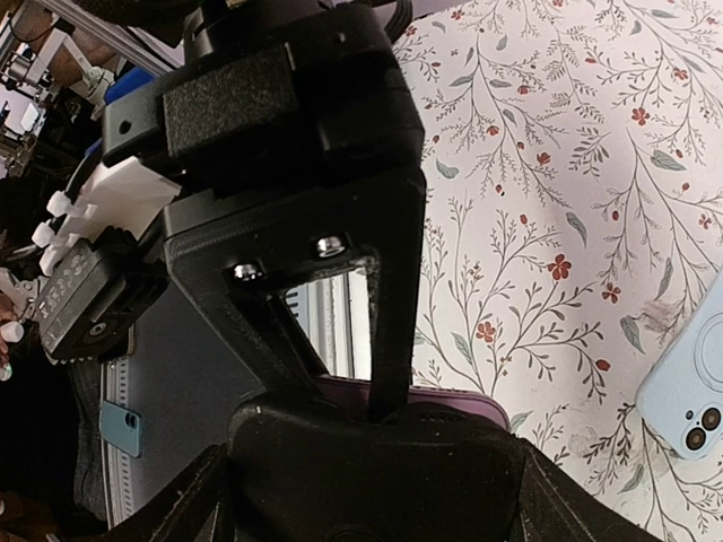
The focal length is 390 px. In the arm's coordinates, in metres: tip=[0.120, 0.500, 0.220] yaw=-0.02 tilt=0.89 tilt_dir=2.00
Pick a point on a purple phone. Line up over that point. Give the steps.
Purple phone: at (350, 394)
Going straight down, the gripper lands at: (368, 465)
Error right in the picture ≈ -0.002 m
Error up in the picture ≈ 0.020 m
Picture right, in the arm's axes = (cos(yaw), sin(yaw)) = (cos(-0.02), sin(-0.02)) = (1.000, -0.020)
Picture up, in the arm's axes = (-sin(yaw), cos(yaw)) = (0.020, 1.000)
Move = error right × picture right + error up × picture up = -0.002 × (1.000, -0.020) + 0.020 × (0.020, 1.000) = (-0.002, 0.020) m
Goal = tip + move = (0.120, 0.500) + (-0.002, 0.020) = (0.118, 0.520) m
Distance to move = √((-0.002)² + 0.020²) = 0.02010 m
Lined up before moving (within 0.02 m)? 0.02010 ≥ 0.02, so no
